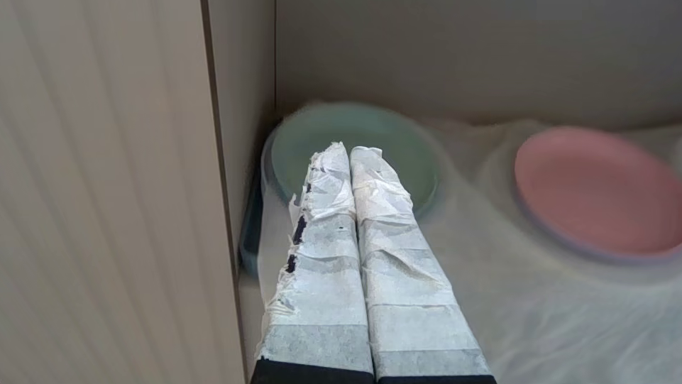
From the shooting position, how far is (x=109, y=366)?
0.62 m

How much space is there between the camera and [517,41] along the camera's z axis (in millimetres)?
662

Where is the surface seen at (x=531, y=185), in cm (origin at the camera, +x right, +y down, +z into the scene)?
(23.5, -0.8, 58.8)

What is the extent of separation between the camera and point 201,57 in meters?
0.29

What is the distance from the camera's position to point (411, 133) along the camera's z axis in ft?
1.95

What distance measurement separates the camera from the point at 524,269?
51.1 cm

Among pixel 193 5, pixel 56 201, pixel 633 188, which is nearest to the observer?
pixel 193 5

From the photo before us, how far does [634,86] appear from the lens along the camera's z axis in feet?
2.35

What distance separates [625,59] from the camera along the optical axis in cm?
68.4

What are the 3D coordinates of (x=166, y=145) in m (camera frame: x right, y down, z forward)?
(-0.132, -0.035, 0.343)

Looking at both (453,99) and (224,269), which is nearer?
(224,269)

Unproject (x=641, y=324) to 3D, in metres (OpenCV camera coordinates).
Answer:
(0.321, 0.142, 0.515)

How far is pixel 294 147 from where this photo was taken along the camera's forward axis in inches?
22.20

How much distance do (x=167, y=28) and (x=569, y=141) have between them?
1.757 ft

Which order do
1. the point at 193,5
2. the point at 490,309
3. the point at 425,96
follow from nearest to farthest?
1. the point at 193,5
2. the point at 490,309
3. the point at 425,96

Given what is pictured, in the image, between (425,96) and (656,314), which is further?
(425,96)

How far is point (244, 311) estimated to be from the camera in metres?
0.55

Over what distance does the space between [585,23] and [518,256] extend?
0.35 meters

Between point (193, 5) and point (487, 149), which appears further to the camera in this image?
point (487, 149)

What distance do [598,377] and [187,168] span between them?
1.783 feet

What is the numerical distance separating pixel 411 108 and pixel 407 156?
0.18 metres

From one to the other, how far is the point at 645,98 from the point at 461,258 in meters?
0.45

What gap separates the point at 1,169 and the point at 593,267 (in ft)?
1.89
